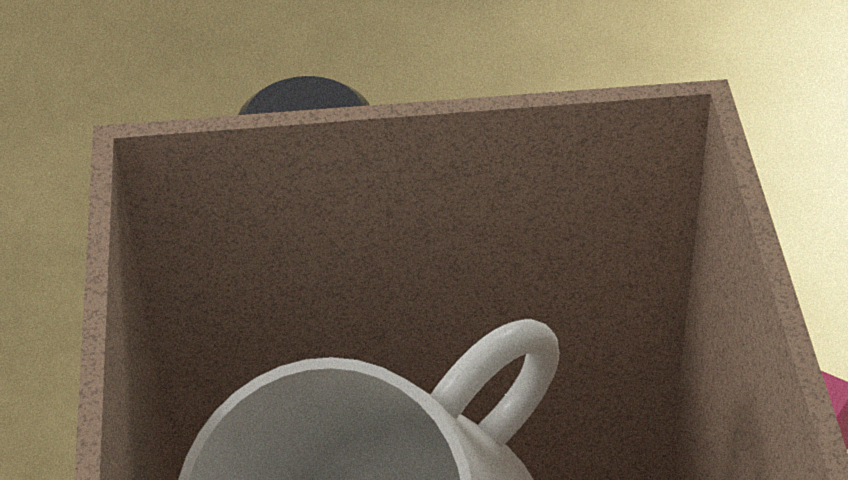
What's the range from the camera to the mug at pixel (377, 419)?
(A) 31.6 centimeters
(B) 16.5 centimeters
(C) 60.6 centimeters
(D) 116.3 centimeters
(C) 60.6 centimeters
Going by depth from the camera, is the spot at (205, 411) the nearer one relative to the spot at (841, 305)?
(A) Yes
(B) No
(A) Yes
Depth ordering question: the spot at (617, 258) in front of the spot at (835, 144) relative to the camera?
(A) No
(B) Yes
(B) Yes
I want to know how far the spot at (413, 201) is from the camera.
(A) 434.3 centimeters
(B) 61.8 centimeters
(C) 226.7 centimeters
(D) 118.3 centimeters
(B) 61.8 centimeters
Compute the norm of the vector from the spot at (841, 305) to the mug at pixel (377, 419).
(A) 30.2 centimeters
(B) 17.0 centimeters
(A) 30.2 centimeters
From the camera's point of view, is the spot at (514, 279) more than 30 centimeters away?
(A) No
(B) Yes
(B) Yes
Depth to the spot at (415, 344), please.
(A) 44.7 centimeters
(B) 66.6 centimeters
(B) 66.6 centimeters
